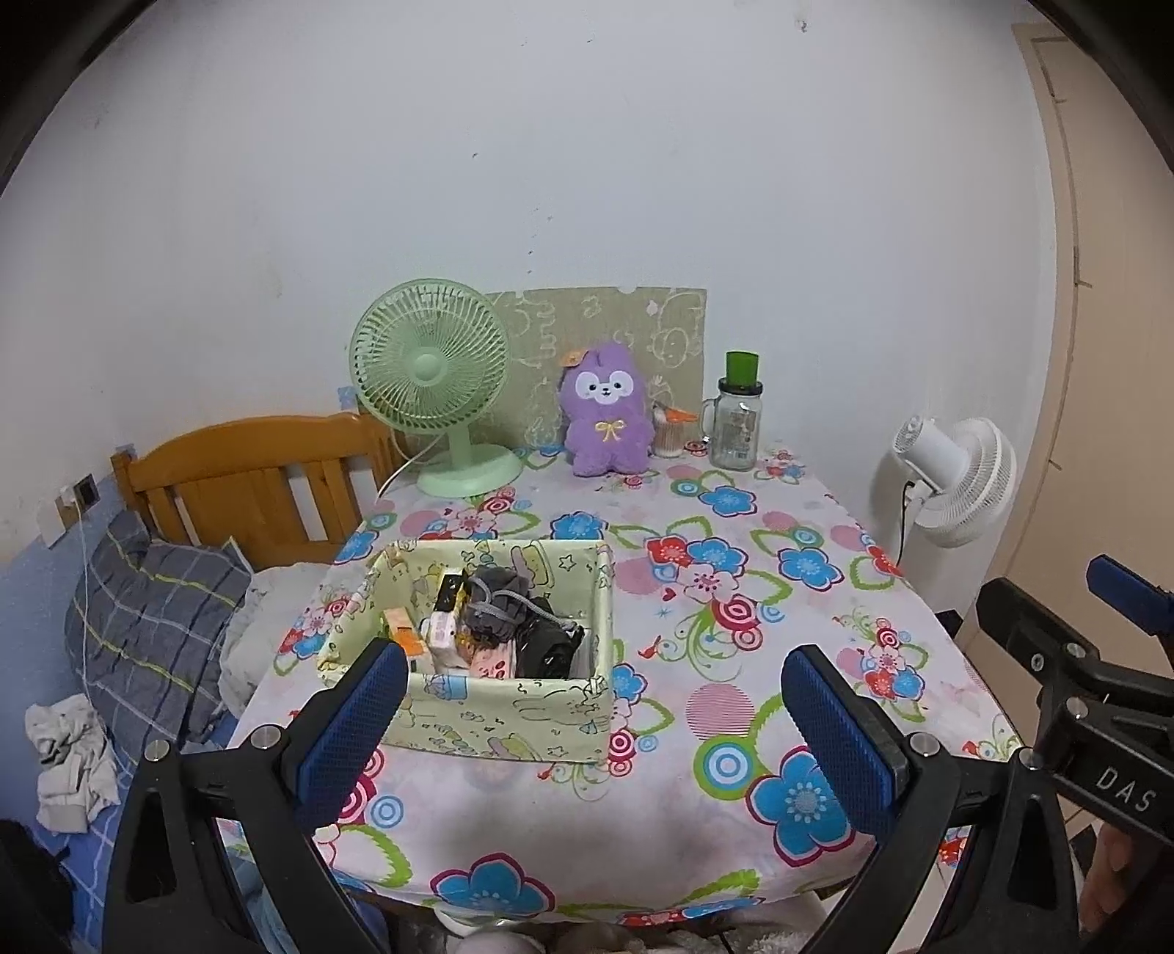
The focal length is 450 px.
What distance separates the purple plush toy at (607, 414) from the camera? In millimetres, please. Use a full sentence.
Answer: Along the camera's viewing axis, the purple plush toy at (607, 414) is 679 mm out.
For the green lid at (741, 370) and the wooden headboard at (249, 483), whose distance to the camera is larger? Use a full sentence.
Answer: Comparing the green lid at (741, 370) with the wooden headboard at (249, 483), the object at greater depth is the wooden headboard.
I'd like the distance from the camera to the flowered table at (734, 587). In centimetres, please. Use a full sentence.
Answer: The camera sees the flowered table at (734, 587) at a depth of 45.8 cm.
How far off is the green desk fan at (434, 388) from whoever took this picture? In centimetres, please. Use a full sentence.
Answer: Along the camera's viewing axis, the green desk fan at (434, 388) is 53.7 cm out.
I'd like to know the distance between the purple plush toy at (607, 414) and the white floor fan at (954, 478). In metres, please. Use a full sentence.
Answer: The segment joining the purple plush toy at (607, 414) and the white floor fan at (954, 478) has a length of 0.695 m.
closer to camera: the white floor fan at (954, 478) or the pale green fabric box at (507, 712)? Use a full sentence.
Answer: From the camera's viewpoint, the closer of the white floor fan at (954, 478) and the pale green fabric box at (507, 712) is the pale green fabric box.
